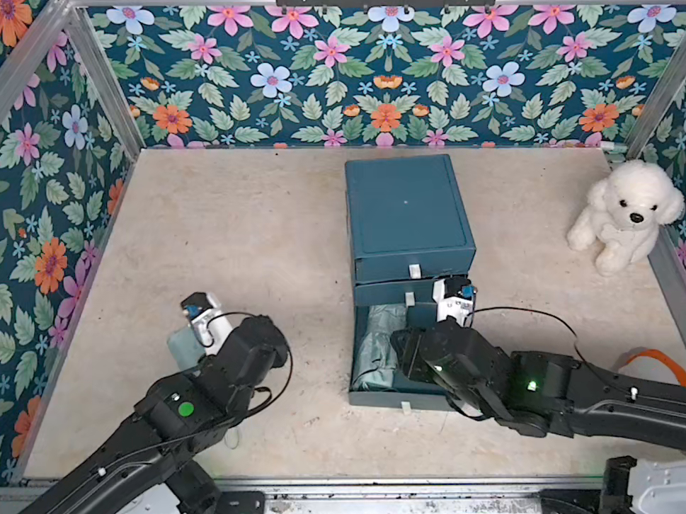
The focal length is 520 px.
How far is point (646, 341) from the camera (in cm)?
94.0
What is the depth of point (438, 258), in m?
0.81
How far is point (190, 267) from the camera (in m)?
1.04
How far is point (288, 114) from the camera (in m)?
1.19
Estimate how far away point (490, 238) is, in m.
1.07
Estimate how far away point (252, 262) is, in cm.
103.9
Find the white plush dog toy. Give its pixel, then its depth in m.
(626, 211), 0.906 m
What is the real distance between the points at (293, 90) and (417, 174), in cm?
40.6
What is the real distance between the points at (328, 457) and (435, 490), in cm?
16.9
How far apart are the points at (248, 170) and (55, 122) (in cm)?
39.2
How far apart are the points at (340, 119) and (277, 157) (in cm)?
17.1
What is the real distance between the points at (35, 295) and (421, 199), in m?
0.69
